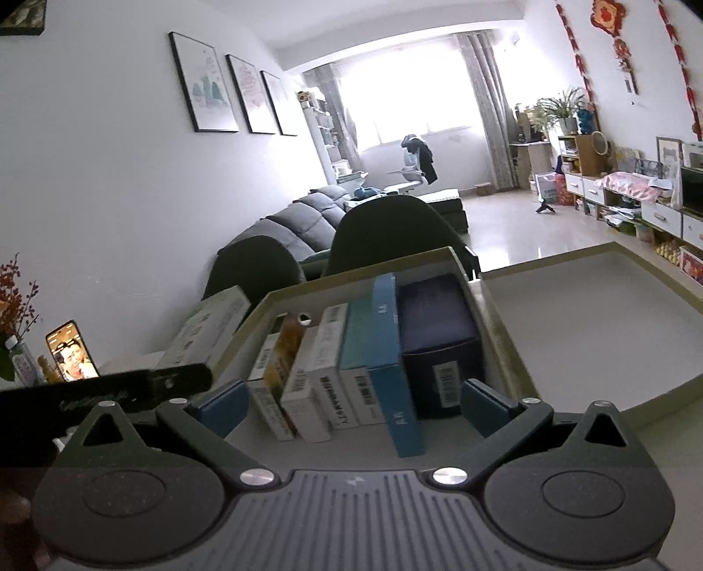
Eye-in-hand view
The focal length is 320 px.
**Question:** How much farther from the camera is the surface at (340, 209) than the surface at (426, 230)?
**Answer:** 1.74 m.

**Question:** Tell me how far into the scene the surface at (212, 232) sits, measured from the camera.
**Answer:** 1.41 m.

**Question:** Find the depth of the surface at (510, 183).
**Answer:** 4.02 m.

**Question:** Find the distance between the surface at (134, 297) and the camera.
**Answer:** 0.90 m.

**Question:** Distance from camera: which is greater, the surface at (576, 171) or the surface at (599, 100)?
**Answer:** The surface at (576, 171).

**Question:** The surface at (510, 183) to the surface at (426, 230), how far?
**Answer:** 3.85 m.

